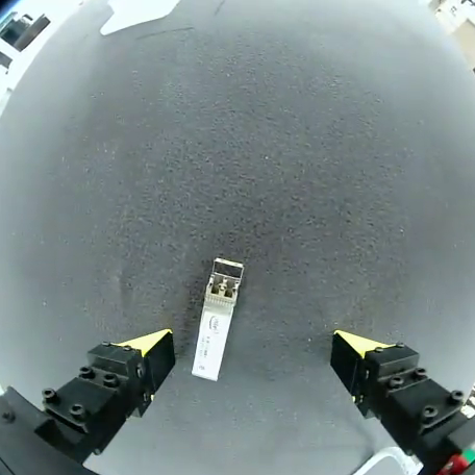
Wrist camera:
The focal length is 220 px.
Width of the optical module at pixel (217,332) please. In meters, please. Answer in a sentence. Width-wise, the optical module at pixel (217,332) comes in at 0.014 m.
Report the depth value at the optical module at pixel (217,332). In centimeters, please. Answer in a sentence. The distance between the lens and the optical module at pixel (217,332) is 9.6 cm.
